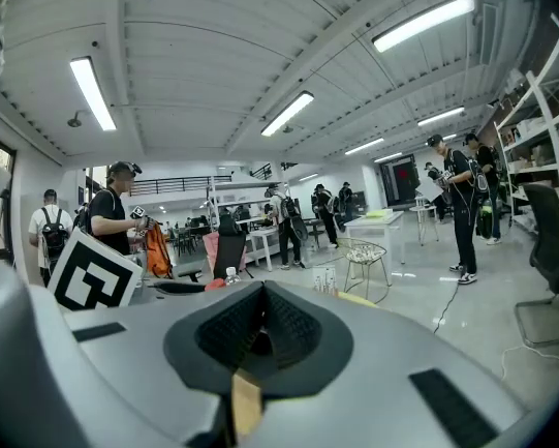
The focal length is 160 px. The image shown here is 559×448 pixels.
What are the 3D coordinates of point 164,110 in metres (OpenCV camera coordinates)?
(-1.776, -1.734, 1.680)

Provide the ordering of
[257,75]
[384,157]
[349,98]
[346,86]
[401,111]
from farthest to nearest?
1. [384,157]
2. [401,111]
3. [349,98]
4. [346,86]
5. [257,75]

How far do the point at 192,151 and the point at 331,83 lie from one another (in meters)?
3.230

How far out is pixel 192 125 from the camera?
2319mm

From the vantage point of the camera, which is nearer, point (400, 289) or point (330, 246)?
point (400, 289)

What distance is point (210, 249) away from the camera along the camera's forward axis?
2774mm

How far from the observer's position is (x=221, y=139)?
10.141 ft

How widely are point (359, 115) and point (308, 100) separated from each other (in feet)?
5.574

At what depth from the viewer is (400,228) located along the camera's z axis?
207.2cm

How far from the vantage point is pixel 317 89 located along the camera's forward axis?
1998 mm

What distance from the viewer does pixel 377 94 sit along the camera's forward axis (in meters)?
2.145

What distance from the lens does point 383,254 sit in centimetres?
150.2

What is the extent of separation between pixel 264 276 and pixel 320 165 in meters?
3.857

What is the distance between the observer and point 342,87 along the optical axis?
1.966m

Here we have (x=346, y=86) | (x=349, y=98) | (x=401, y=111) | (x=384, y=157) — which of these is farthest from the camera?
(x=384, y=157)

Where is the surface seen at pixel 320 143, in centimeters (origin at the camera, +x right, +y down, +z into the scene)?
(125.8, -236.3, 420.7)

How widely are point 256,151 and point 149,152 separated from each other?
2.750m

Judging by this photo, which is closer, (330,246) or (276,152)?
(330,246)

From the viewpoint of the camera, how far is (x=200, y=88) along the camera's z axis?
1513 millimetres

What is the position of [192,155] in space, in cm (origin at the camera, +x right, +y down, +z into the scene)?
(-205.1, -158.8, 315.1)

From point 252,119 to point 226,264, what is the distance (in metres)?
2.410

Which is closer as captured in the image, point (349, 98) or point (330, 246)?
point (349, 98)

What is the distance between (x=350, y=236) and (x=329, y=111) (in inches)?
100.63
